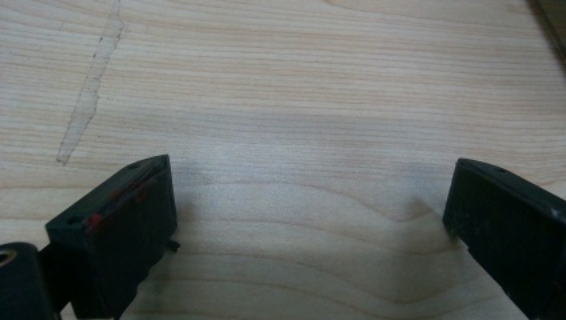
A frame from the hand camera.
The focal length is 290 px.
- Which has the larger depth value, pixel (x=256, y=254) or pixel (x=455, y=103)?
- Pixel (x=455, y=103).
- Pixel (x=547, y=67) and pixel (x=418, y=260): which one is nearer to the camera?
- Pixel (x=418, y=260).
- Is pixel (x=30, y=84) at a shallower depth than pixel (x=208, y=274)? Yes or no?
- No.
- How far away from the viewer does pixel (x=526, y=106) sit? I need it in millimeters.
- 112 millimetres.
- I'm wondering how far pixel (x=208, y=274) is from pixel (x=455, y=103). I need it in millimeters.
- 110 millimetres.
